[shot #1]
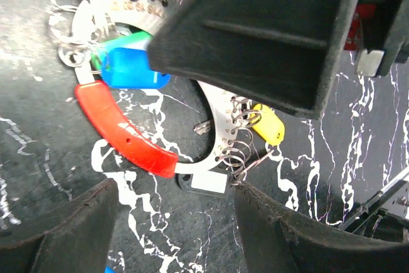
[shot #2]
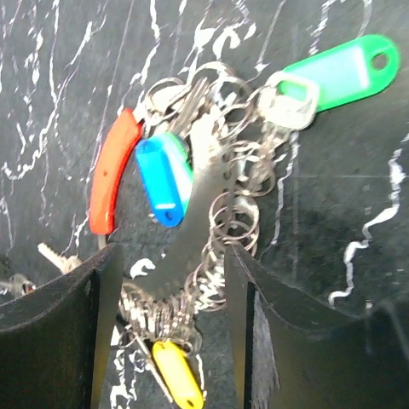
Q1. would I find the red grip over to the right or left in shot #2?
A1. Left

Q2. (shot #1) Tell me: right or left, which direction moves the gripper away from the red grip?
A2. Right

